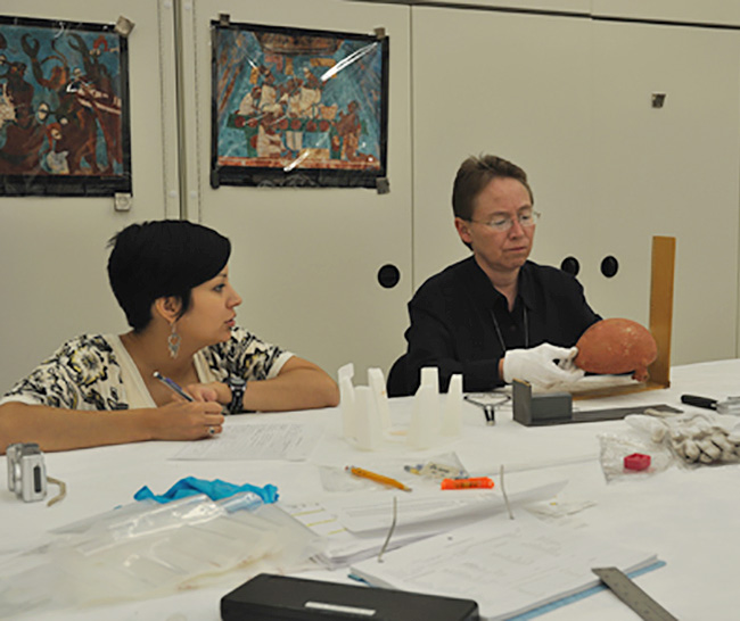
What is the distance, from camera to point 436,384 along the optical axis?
4.94 feet

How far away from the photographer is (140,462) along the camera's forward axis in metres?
1.39

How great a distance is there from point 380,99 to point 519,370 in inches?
50.2

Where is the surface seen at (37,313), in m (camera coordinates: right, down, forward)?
(-1.01, 0.01, 2.48)

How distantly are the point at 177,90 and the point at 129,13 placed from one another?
0.26 m

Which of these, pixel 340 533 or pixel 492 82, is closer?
pixel 340 533

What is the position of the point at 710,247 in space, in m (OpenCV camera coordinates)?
(1.38, -0.26, 3.31)

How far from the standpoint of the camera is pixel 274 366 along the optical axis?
195 centimetres

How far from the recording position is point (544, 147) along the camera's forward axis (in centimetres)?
300

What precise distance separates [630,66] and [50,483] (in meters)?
2.63

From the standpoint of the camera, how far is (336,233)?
278cm

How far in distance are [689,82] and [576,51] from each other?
0.53m

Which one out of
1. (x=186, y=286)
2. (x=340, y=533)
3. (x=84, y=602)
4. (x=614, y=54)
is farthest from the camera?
(x=614, y=54)

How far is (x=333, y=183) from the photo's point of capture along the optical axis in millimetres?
2762

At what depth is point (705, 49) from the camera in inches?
126

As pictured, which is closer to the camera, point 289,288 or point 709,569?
point 709,569

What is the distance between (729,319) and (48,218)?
2630 mm

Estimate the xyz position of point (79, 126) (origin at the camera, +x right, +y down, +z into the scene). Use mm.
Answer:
(-880, -556, 2465)

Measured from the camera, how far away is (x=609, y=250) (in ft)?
10.2

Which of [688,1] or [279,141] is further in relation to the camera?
[688,1]

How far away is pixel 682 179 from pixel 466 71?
40.2 inches

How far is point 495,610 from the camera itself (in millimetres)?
821

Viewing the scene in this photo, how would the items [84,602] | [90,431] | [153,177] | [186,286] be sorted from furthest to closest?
[153,177] > [186,286] > [90,431] > [84,602]
